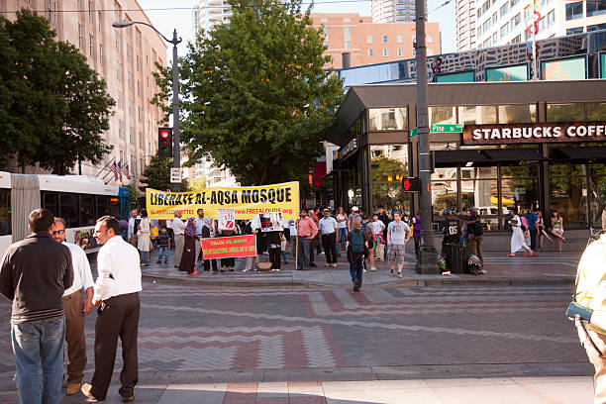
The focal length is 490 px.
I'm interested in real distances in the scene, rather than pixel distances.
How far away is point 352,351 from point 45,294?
4.06 metres

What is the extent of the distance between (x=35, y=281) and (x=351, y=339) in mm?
4613

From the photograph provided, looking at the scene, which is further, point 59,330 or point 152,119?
point 152,119

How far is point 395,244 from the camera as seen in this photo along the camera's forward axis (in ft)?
43.9

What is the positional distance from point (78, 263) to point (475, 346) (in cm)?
532

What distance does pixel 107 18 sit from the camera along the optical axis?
53531 millimetres

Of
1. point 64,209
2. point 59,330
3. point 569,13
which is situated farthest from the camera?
point 569,13

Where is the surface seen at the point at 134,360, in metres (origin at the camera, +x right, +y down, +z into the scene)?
(-1.75, 1.65, 5.07)

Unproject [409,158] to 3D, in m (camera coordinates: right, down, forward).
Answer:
(4.69, -1.90, 21.55)

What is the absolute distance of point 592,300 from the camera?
11.6ft

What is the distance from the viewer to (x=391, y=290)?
1186 cm

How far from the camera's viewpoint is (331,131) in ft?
97.3

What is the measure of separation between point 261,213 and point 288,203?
934mm

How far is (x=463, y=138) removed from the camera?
21.1m

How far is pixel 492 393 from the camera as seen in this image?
509 cm

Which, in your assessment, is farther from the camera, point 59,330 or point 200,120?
point 200,120

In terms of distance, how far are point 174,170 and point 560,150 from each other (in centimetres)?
1609

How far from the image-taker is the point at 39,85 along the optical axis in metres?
26.8

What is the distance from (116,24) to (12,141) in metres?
10.1

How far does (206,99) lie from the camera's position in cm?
2773

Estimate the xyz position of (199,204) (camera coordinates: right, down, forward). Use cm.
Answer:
(-342, 8, 1619)

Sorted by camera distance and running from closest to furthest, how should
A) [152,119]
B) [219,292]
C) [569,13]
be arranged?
1. [219,292]
2. [569,13]
3. [152,119]
